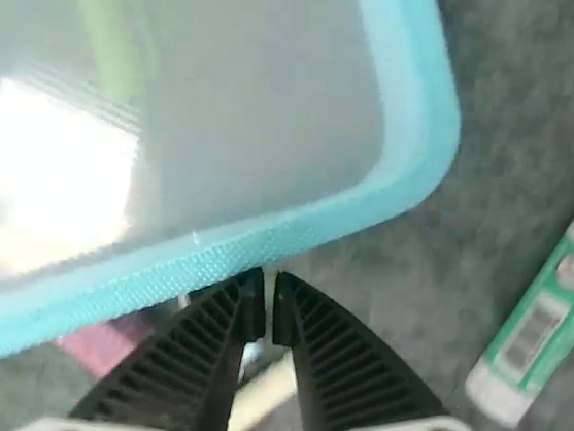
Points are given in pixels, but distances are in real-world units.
From point (483, 91) to point (402, 284) it is 6.9 centimeters.
For point (402, 284) versus point (192, 322), closer to the camera is point (192, 322).
The range from the camera to point (412, 288) is 16.1 centimeters.
The vector from point (56, 262) to point (192, 322) has a length of 7.5 centimeters.
From the lens, point (483, 131) is about 14.8 centimeters away.
Point (483, 91) sits 14.5 centimeters from the camera.
Point (457, 255) appears at a camera distance of 15.8 centimeters.
